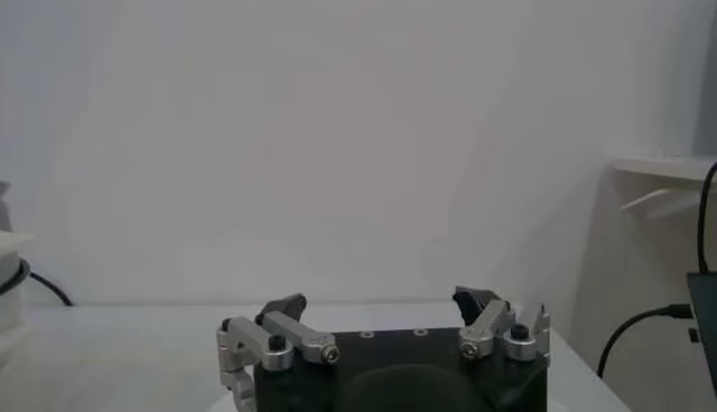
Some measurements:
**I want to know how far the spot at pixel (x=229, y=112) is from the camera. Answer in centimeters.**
Maybe 52.4 centimeters.

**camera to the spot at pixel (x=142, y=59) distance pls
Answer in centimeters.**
Approximately 51.2 centimeters.

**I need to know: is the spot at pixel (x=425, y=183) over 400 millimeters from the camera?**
Yes

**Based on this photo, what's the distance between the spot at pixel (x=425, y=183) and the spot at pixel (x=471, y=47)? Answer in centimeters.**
Estimated: 19.4 centimeters.

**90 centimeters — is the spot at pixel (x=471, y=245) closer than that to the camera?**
Yes

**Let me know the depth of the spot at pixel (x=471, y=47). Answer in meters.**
I'd say 0.498 meters.

